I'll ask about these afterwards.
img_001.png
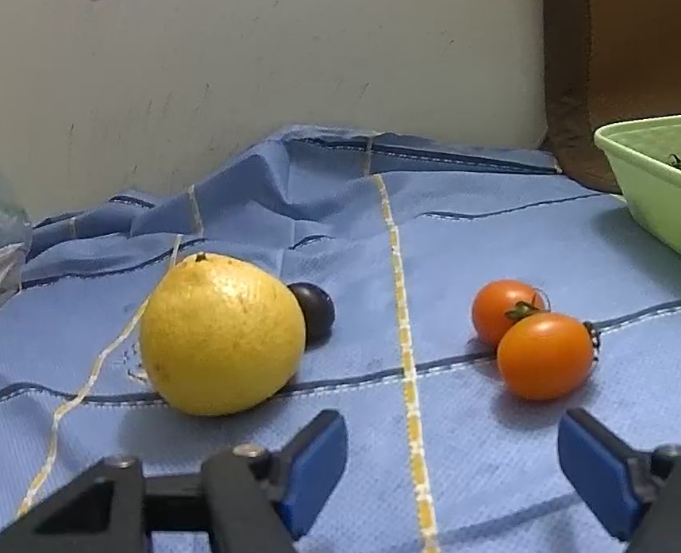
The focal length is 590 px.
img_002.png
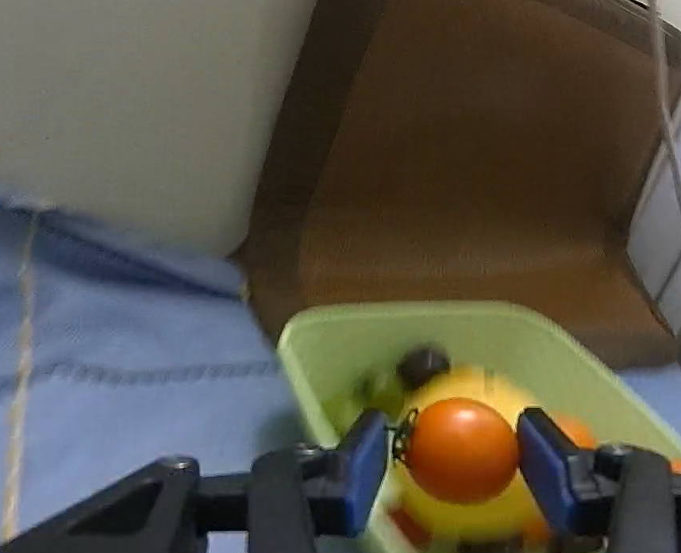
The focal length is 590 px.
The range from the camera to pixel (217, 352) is 0.34 meters.
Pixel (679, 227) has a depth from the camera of 0.55 meters.
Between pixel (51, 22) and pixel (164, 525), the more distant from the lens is pixel (51, 22).
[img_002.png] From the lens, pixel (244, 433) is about 0.28 meters away.
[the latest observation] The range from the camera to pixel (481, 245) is 0.48 meters.
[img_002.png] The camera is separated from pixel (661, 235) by 0.56 meters.
